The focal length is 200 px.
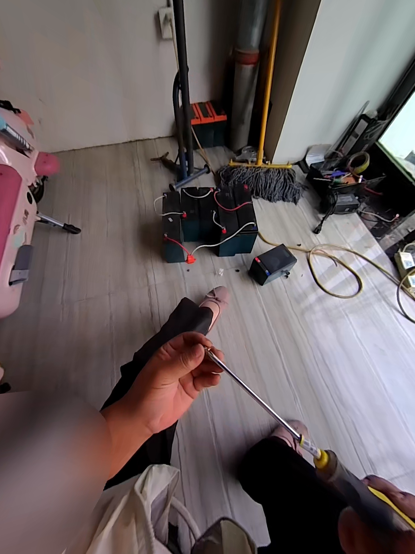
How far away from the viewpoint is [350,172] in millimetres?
1095

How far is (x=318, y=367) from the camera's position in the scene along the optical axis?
0.735 meters

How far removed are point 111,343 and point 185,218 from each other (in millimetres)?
569

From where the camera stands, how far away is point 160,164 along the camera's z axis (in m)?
1.188

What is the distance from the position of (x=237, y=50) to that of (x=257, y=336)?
1.256 m

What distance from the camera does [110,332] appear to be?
2.575 feet

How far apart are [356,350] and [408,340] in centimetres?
20.3

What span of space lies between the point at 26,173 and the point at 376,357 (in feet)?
5.058

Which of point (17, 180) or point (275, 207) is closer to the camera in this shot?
point (17, 180)

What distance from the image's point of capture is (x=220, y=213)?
2.728ft

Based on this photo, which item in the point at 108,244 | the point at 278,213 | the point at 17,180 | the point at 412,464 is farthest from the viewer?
the point at 278,213

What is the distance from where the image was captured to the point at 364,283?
86.6 cm

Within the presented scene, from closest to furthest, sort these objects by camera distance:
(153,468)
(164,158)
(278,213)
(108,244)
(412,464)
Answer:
(153,468)
(412,464)
(108,244)
(278,213)
(164,158)

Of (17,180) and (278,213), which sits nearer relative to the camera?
(17,180)

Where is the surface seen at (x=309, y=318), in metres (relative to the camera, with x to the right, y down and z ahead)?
(0.402, 0.161, 0.799)

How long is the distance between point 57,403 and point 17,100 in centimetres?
132.4

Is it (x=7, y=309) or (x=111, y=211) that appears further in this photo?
(x=111, y=211)

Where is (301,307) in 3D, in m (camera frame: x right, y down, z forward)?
(0.379, 0.122, 0.820)

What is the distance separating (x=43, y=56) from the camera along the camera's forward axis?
3.003 feet

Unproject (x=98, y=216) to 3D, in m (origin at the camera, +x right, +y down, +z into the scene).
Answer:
(-0.552, -0.305, 1.026)

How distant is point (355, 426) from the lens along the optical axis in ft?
2.160

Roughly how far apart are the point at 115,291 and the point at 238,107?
1.137 m

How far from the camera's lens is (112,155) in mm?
1226
